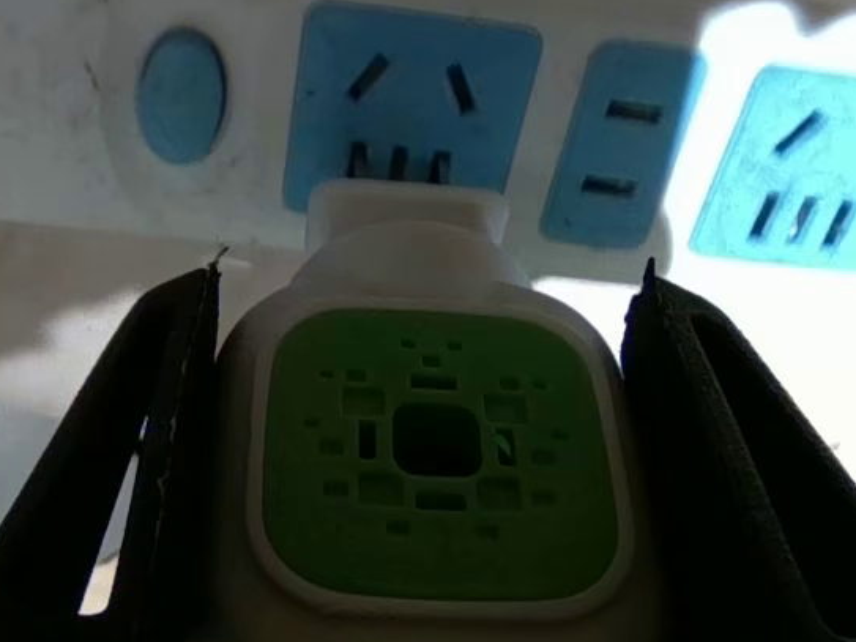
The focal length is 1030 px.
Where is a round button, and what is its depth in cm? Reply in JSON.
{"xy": [183, 93], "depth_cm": 14.4}
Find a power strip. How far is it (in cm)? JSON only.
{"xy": [52, 48], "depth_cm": 14.4}
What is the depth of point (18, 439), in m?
0.891
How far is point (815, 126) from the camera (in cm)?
14.9
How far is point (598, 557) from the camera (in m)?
0.095
